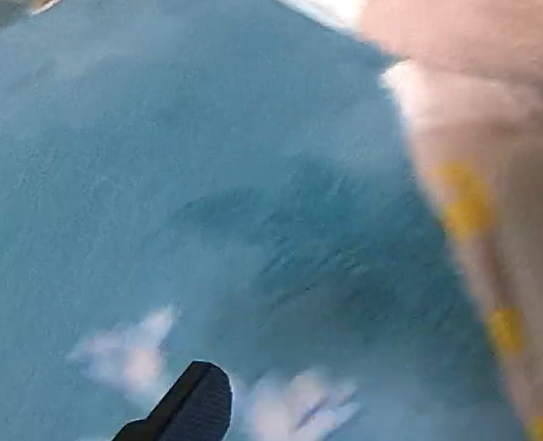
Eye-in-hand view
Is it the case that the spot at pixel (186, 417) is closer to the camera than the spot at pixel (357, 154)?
yes
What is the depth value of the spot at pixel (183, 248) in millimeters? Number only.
174
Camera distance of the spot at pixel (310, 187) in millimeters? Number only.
194
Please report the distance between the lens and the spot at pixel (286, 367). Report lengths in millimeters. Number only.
151
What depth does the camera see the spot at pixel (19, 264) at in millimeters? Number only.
163
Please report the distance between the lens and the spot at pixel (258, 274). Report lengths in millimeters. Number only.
170
